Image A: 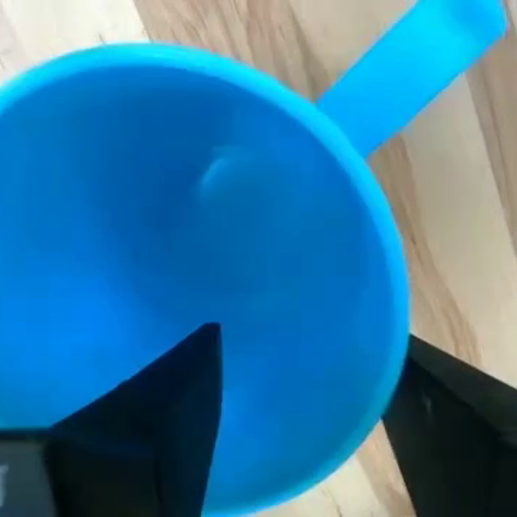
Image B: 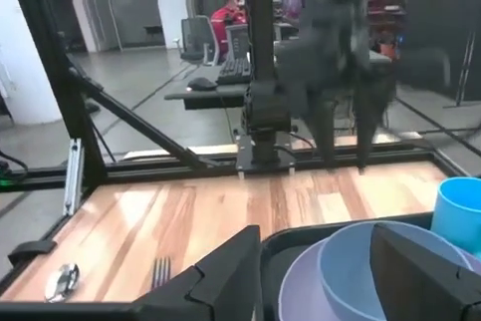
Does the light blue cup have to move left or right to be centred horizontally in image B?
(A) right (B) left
B
